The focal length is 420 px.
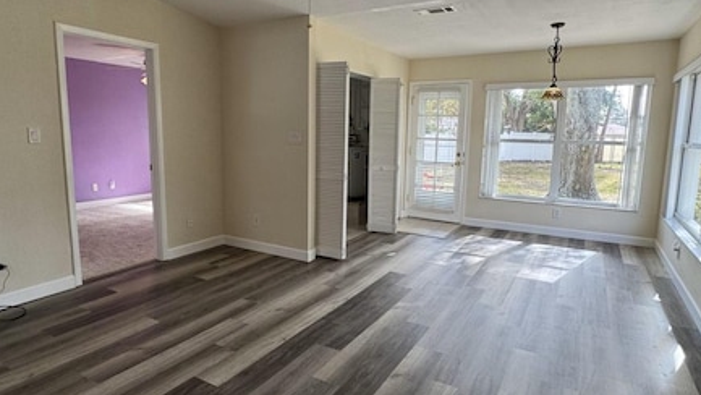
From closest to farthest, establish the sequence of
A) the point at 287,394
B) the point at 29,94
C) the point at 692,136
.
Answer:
the point at 287,394 → the point at 29,94 → the point at 692,136

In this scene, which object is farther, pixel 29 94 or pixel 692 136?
pixel 692 136

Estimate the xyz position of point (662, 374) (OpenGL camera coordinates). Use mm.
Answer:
(1818, -1029, -2470)

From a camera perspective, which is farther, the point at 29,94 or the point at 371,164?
the point at 371,164

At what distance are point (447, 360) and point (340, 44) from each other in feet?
11.6

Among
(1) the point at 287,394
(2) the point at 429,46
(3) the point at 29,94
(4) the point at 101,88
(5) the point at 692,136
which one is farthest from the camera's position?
(4) the point at 101,88

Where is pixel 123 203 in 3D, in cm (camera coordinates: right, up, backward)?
(-417, -10, -764)

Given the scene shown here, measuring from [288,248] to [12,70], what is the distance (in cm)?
280

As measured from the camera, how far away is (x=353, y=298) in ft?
11.5

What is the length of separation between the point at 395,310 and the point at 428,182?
3561 mm

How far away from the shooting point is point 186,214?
15.0 ft

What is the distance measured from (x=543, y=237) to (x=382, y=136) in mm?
2525

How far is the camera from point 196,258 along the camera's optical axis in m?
4.50

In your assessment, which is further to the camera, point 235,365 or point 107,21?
point 107,21

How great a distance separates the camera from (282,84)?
14.2 ft

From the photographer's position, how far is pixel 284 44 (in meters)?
4.26

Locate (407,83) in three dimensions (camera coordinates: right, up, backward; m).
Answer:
(0.88, 1.79, -6.47)

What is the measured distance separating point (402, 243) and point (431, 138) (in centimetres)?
202

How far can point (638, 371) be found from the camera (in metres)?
2.50

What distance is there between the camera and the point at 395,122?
545cm

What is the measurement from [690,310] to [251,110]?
4356mm

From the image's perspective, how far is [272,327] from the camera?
2963 mm

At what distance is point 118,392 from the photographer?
2.21 m
